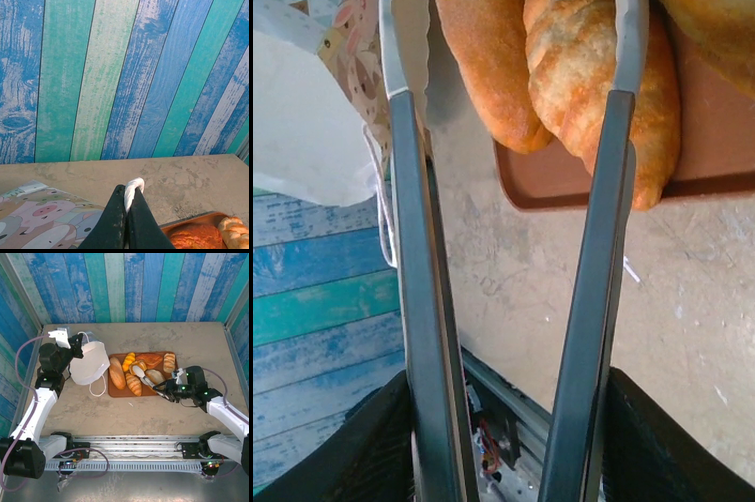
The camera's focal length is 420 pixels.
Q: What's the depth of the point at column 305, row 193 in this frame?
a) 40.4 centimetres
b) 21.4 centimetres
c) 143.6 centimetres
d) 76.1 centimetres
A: a
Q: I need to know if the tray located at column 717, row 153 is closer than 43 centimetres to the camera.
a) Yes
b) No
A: a
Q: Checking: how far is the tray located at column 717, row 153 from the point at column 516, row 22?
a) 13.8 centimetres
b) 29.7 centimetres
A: a
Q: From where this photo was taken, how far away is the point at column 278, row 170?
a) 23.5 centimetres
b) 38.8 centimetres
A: b
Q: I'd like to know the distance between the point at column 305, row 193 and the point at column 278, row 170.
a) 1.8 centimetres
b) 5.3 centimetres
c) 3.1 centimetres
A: c
